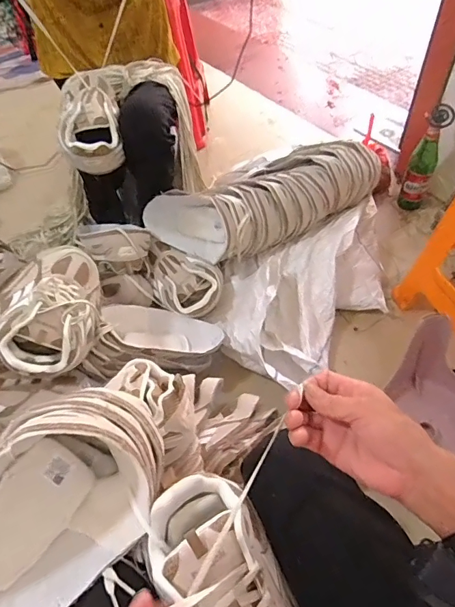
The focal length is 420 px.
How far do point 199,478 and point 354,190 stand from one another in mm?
877

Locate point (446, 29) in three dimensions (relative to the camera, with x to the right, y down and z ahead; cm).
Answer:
(56.0, -70.0, 108.7)

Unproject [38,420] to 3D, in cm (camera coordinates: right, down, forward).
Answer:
(-17.8, 11.0, 40.0)

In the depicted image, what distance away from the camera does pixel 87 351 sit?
82.1cm

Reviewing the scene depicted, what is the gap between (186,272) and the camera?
102.8 centimetres

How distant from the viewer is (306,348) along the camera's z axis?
0.960m

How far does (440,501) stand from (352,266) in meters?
0.816

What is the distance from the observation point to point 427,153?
119.5 centimetres

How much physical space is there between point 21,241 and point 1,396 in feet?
2.225

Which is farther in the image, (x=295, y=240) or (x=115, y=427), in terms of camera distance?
(x=295, y=240)

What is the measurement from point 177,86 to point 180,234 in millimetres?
375

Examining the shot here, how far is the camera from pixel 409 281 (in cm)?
104.4

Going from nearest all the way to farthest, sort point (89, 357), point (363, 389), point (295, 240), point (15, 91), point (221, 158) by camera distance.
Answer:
point (363, 389) → point (89, 357) → point (295, 240) → point (221, 158) → point (15, 91)

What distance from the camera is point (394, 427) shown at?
32.1cm

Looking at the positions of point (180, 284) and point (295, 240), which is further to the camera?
point (295, 240)

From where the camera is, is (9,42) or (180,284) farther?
(9,42)

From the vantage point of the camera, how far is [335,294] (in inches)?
40.54

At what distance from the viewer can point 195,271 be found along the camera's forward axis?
3.341ft

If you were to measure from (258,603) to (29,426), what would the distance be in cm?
26.0

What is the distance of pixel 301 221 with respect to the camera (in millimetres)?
1062

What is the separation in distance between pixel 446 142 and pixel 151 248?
0.908m

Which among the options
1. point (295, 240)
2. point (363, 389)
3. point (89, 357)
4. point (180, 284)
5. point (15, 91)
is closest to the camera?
point (363, 389)

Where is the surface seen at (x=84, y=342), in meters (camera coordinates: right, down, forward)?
(-0.268, 0.072, 0.795)
